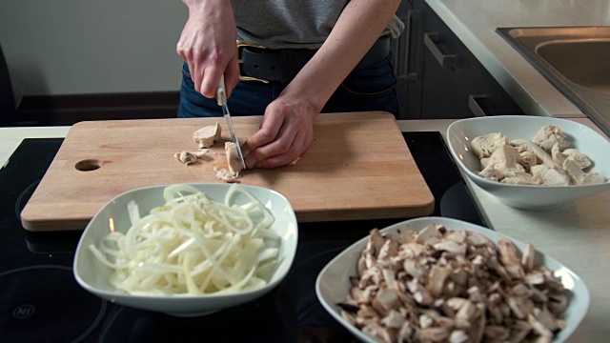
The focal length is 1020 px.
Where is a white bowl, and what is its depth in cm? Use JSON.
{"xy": [178, 303], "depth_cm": 101.1}
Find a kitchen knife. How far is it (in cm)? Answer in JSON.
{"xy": [228, 117], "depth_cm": 133.1}
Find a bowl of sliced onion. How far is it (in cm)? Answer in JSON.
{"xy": [188, 248], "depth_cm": 105.6}
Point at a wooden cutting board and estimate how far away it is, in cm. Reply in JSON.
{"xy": [310, 184], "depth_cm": 126.9}
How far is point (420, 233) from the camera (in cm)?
107.0
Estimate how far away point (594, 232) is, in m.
1.178
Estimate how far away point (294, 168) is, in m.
1.307
